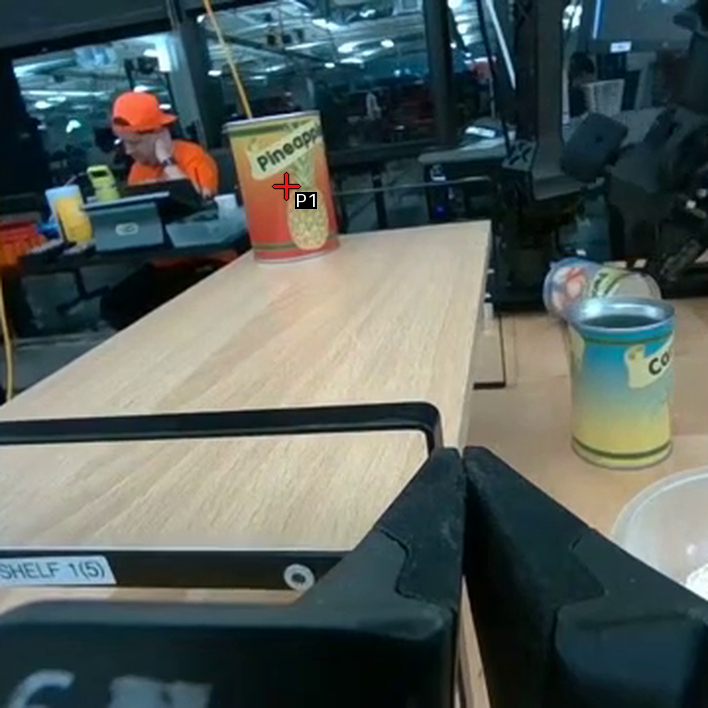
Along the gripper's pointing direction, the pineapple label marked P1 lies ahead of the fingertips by 14.4 inches.
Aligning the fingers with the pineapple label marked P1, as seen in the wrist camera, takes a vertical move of 0.7 inches up.
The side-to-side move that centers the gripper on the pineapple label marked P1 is 3.5 inches to the left.
